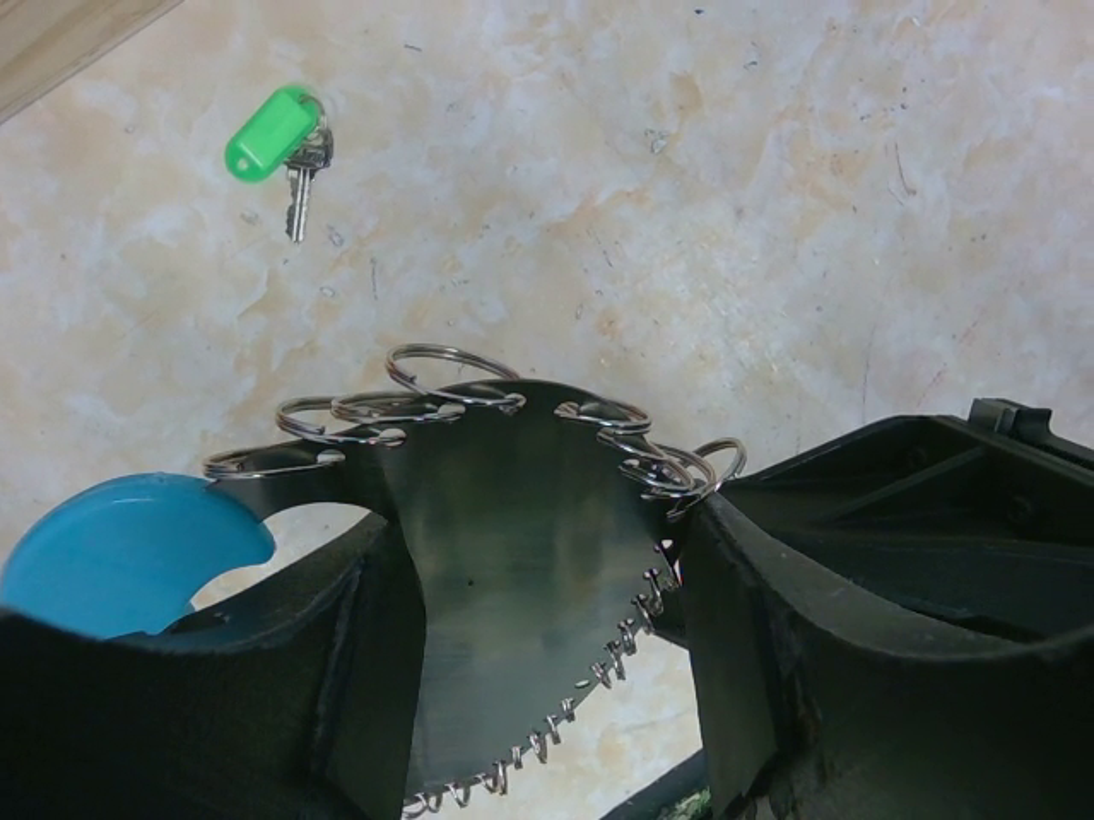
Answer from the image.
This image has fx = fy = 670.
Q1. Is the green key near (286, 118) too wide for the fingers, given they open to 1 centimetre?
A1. Yep.

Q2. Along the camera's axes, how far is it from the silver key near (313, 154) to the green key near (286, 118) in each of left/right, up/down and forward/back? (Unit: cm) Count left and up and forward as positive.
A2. 0.9, 1.3, -0.9

